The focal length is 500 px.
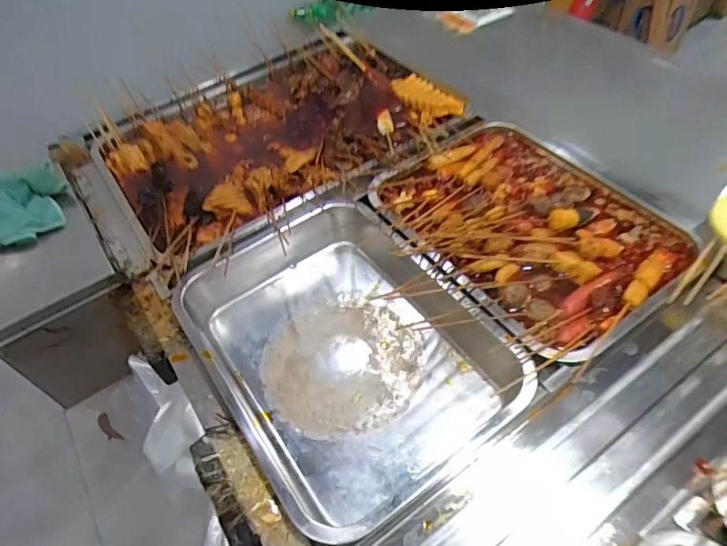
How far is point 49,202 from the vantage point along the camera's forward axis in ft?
2.456

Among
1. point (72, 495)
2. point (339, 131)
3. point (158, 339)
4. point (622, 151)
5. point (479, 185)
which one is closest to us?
point (158, 339)

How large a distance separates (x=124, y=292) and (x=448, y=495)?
478 mm

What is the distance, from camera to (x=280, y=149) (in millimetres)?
854

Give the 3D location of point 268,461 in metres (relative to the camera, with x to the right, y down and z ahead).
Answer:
(-0.094, 0.188, 0.496)

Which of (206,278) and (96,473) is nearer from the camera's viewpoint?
(206,278)

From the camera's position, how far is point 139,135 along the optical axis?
89.7 centimetres

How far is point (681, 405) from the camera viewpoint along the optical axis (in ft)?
1.661

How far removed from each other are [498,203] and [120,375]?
626 millimetres

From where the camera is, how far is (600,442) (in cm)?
50.5

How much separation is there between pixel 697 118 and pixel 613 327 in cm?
78.4

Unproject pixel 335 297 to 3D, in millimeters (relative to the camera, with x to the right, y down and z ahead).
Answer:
(-40, 34, 704)

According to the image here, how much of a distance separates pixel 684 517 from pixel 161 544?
1.226 metres

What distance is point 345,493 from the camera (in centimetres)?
53.2

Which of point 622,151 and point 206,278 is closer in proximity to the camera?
point 206,278

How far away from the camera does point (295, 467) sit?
21.58 inches

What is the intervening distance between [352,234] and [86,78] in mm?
625

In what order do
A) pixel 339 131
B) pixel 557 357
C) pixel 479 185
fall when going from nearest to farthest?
1. pixel 557 357
2. pixel 479 185
3. pixel 339 131

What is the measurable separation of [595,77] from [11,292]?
1333 mm

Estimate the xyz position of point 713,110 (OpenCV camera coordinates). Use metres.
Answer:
(0.736, -0.343, 1.050)

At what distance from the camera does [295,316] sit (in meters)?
0.690

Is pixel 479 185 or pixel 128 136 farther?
pixel 128 136

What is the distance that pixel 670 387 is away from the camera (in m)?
0.522
